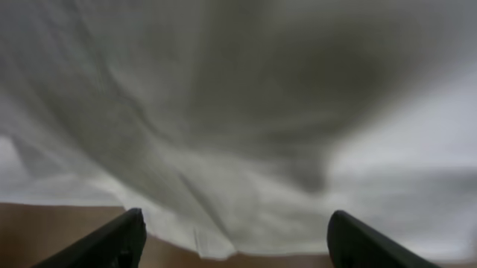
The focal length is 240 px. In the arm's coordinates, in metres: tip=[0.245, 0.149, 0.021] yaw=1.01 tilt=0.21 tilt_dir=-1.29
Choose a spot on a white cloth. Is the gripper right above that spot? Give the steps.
White cloth: at (257, 114)
Where the gripper would land: (246, 164)
Gap right in the picture ≈ 0.005 m
Gap up in the picture ≈ 0.030 m
Picture right, in the arm's axes = (cos(yaw), sin(yaw)) = (cos(1.01), sin(1.01)) = (0.532, 0.847)
Picture up, in the arm's axes = (-sin(yaw), cos(yaw)) = (-0.847, 0.532)
Move = gap right * picture right + gap up * picture up = 0.005 * (0.532, 0.847) + 0.030 * (-0.847, 0.532) = (-0.023, 0.020) m
New position = tip + move = (0.245, 0.149) + (-0.023, 0.020) = (0.222, 0.169) m
Length of the move = sqrt((-0.023)^2 + 0.020^2) = 0.030 m
Lined up (within 0.02 m)? 0.030 >= 0.02, so no
